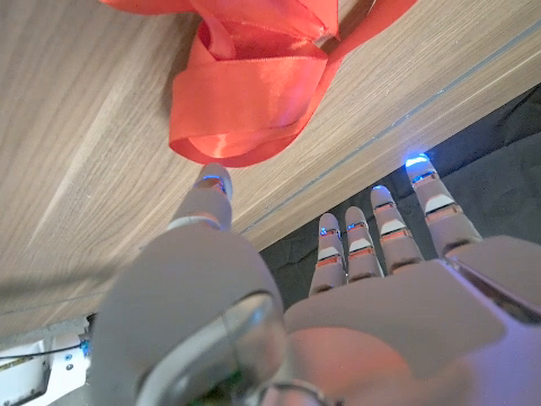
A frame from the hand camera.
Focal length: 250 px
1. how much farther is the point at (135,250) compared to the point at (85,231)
approx. 12 cm
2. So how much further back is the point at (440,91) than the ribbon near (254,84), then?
approx. 19 cm
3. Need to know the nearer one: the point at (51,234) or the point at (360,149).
the point at (51,234)
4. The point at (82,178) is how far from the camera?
approx. 26 cm
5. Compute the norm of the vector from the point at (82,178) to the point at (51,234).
approx. 12 cm
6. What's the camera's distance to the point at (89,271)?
approx. 48 cm
